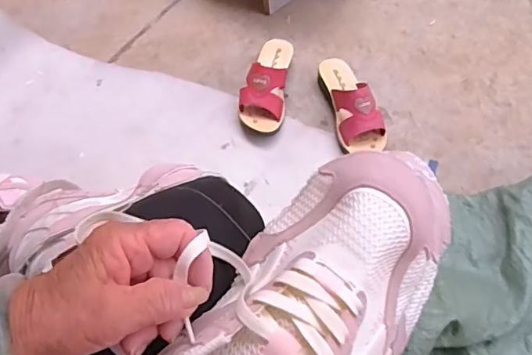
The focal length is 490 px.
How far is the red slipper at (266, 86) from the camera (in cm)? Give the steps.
Edge pixels: (272, 39), (258, 133)
True span parallel to the image plane ≈ 18.4 cm
Span in the image = √((272 − 258)² + (133 − 39)²) = 95 px
Depth = focal length × true span ÷ span in the image = 490 × 18.4 ÷ 95 = 94.9 cm
